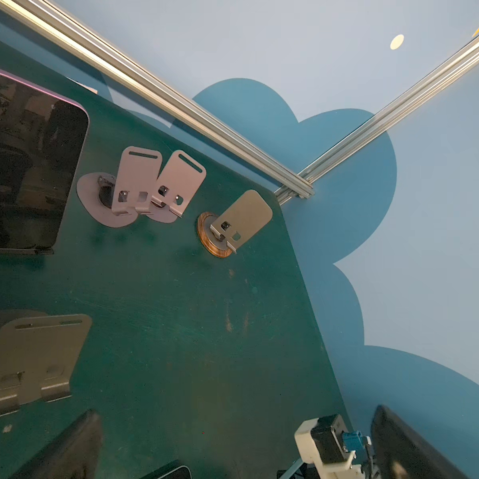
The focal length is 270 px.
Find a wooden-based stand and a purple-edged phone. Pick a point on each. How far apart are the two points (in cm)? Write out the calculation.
Wooden-based stand: at (241, 220), depth ≈ 46.1 cm
Purple-edged phone: at (25, 166), depth ≈ 21.8 cm
Difference in the image plane ≈ 17.9 cm
Depth difference = 46.1 - 21.8 = 24.3 cm
Straight-line distance = √(difference in the image plane² + depth difference²) = √(17.9² + 24.3²) = 30.2 cm
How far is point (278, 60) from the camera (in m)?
0.482
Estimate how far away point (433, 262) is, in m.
0.580
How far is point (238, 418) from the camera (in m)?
0.398
